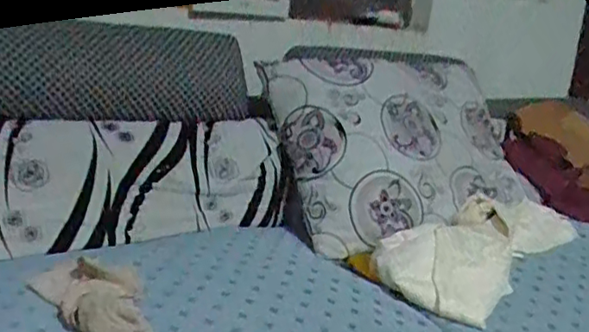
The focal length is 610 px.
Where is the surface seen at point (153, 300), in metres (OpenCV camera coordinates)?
(-0.231, 0.220, 0.992)

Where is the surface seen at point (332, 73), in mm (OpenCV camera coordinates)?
(99, -237, 1562)

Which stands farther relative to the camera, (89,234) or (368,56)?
(368,56)

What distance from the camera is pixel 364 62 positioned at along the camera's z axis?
5.343ft

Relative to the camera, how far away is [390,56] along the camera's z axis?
1.650 m

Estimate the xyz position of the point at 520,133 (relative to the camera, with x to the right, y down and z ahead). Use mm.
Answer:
(766, -110, 2059)

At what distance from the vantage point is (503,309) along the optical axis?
1.223 m

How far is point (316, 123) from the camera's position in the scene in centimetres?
152.9

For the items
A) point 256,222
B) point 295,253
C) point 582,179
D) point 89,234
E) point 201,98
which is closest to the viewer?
point 89,234

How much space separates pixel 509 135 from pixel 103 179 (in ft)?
4.483

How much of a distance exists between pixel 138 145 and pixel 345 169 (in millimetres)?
502

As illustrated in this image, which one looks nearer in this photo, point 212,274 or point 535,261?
point 212,274

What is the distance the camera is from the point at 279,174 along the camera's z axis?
1.566 m

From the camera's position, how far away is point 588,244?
4.899 ft

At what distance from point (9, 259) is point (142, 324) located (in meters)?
0.442

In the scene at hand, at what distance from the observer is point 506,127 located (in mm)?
2063

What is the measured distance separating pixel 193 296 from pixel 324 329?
23.5cm

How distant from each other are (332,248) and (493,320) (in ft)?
1.273

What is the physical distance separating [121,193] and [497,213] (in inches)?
36.00

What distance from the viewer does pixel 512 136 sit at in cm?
206.0

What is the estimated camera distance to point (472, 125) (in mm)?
1736

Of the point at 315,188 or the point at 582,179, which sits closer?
the point at 315,188

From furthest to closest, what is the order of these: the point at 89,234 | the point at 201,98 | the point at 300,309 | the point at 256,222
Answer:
the point at 201,98 > the point at 256,222 > the point at 89,234 > the point at 300,309
